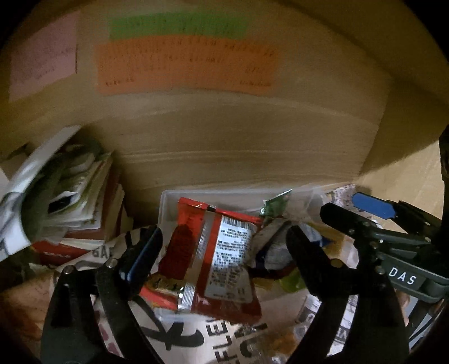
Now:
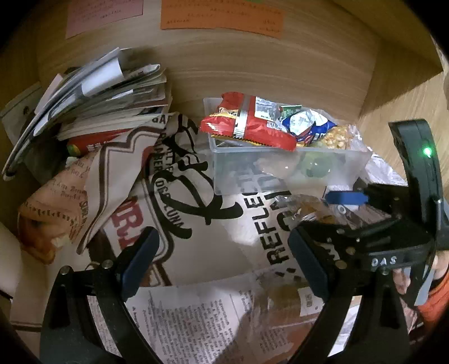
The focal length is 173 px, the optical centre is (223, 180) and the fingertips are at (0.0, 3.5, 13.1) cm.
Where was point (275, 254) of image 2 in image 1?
out of view
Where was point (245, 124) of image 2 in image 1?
[192, 301]
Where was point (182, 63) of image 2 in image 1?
[131, 143]
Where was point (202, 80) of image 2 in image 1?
[160, 163]
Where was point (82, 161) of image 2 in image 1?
[40, 283]
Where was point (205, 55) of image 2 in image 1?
[159, 131]
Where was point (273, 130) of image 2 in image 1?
[227, 313]
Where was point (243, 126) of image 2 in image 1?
[189, 303]
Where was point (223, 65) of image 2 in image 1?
[186, 144]
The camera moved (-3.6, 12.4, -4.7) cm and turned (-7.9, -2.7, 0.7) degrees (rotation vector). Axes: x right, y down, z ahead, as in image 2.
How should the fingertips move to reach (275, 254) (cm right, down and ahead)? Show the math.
Match in image 1: out of view, so can't triangulate
Depth ≈ 16.4 cm
Right of the camera ≈ 5.4 cm
Down from the camera ≈ 7.8 cm
Offset = (right, down, depth) - fingertips = (5.4, 7.8, 16.4) - (0.0, 3.5, 13.1) = (5.4, 4.3, 3.3) cm
Is that point where the fingertips would close? no
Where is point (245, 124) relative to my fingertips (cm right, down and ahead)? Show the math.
Match in image 1: (192, 301)
Lens distortion: too large to triangulate
Depth ≈ 15.4 cm
Right of the camera ≈ 2.0 cm
Down from the camera ≈ -5.2 cm
Offset = (right, down, depth) - fingertips = (2.0, -5.2, 15.4) - (0.0, 3.5, 13.1) = (2.0, -8.7, 2.3) cm
Is that point where the fingertips would close? no
